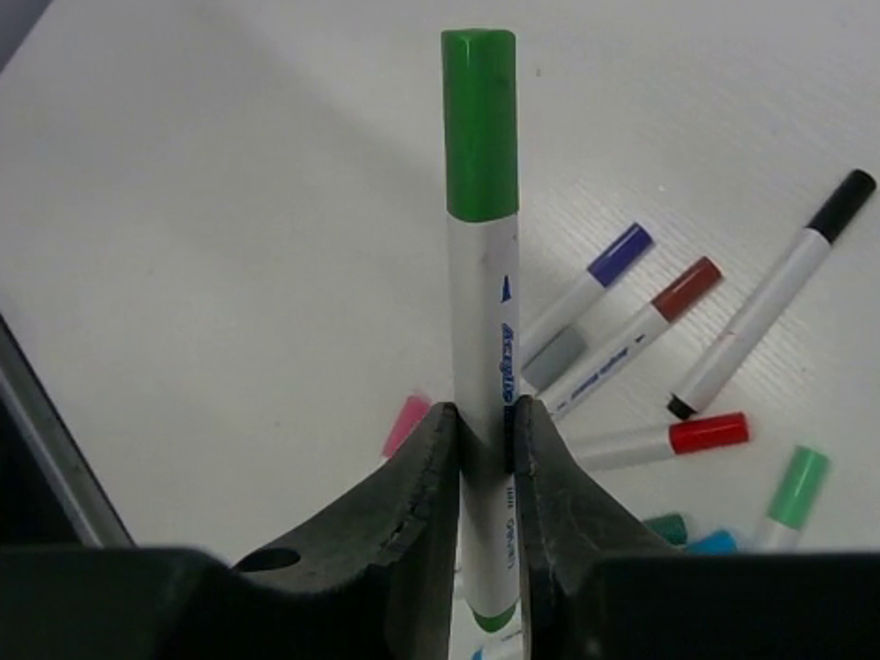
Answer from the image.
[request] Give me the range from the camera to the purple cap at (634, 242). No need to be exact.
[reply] Approximately 0.32 m.
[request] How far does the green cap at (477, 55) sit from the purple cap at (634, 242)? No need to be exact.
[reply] Approximately 0.22 m.
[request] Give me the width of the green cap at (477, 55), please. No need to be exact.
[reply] Approximately 0.01 m.
